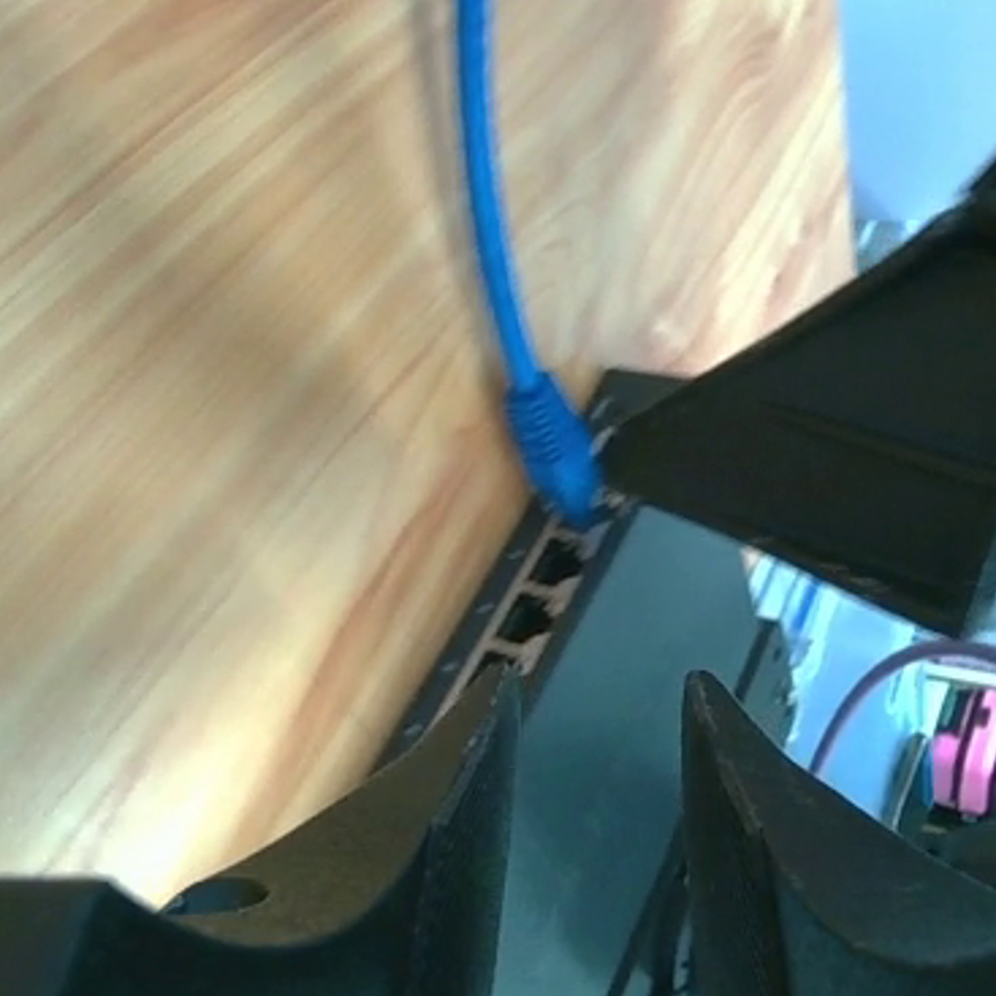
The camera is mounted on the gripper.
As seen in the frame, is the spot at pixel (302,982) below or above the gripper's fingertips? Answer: below
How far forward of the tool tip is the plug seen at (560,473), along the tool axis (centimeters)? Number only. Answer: 6.9
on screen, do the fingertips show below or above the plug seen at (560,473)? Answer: below
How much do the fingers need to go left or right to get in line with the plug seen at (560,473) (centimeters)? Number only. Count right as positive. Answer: -0.8
